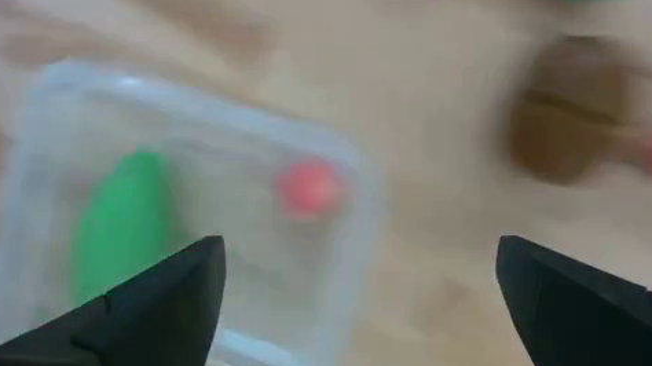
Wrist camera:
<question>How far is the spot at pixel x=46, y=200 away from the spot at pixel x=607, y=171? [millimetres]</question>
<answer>approximately 323 millimetres</answer>
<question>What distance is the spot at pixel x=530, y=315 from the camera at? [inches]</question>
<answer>approximately 4 inches</answer>
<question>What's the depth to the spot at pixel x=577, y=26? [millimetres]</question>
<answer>approximately 217 millimetres</answer>
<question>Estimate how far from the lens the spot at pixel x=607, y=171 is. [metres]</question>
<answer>approximately 0.22 metres</answer>
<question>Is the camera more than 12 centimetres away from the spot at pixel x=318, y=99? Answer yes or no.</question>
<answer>yes</answer>
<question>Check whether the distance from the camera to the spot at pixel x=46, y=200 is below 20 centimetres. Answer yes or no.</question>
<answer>no</answer>
